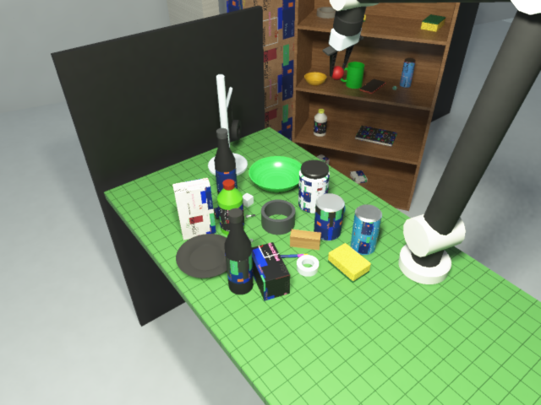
Camera distance of the bowl @ <275, 173>?
A: 312.8 cm
B: 96.2 cm
C: 142.5 cm
D: 211.1 cm
Answer:
C: 142.5 cm
Tell me which of the block @ <305, 240> and the spot at <374, 113> is more distant from the lens.
A: the spot at <374, 113>
B: the block @ <305, 240>
Answer:
A: the spot at <374, 113>
Distance of the box @ <270, 272> from camera < 200 cm?
A: No
B: Yes
Answer:
B: Yes
